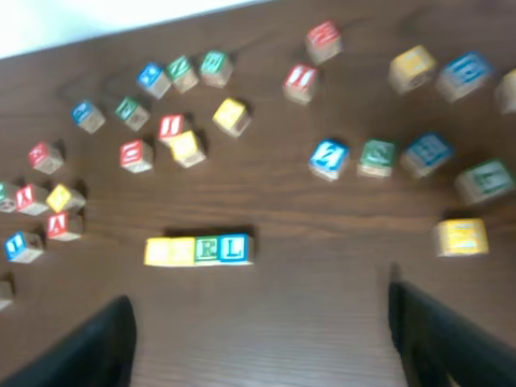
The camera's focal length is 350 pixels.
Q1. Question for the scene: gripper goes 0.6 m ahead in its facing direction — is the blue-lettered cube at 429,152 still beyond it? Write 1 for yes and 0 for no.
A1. 0

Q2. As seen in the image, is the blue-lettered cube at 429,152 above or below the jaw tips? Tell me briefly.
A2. In the image, the blue-lettered cube at 429,152 is above the jaw tips.

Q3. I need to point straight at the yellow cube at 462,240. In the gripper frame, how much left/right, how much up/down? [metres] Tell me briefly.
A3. Move 0.192 m to the right and 0.101 m down.

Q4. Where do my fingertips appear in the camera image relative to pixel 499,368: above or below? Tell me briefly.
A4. The fingertips appear above pixel 499,368 in the camera image.

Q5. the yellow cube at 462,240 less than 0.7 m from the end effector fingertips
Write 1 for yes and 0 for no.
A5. 1

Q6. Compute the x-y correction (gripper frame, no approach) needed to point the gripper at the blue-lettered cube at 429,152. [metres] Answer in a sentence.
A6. It's 0.176 m to the right and 0.037 m down in the gripper's frame.

